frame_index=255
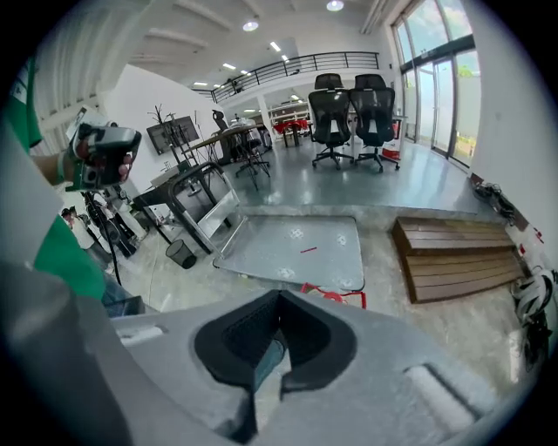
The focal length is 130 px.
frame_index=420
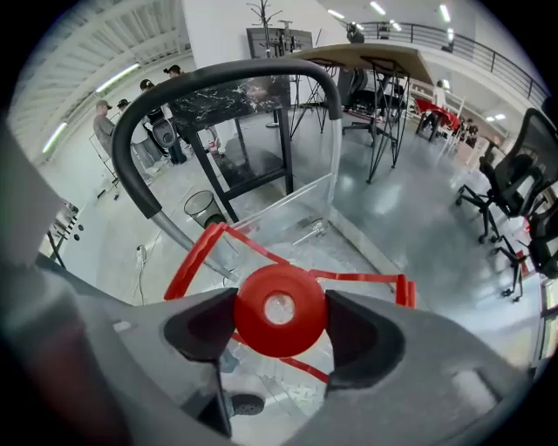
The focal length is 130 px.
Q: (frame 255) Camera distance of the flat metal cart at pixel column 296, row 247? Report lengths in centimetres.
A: 95.1
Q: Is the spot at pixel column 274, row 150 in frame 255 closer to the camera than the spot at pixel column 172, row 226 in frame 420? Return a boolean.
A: false
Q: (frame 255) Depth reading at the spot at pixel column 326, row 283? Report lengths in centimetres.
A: 70.0
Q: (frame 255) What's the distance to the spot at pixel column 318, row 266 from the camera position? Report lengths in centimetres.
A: 79.7
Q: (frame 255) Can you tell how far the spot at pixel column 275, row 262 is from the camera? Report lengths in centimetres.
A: 89.0
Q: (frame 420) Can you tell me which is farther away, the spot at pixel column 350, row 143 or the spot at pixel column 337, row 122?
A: spot at pixel column 350, row 143
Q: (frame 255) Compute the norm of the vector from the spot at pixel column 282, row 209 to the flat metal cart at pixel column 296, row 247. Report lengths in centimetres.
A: 44.3
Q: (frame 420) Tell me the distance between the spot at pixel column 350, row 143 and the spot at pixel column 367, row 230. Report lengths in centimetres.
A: 103.8
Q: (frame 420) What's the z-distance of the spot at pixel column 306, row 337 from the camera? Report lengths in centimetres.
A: 6.7
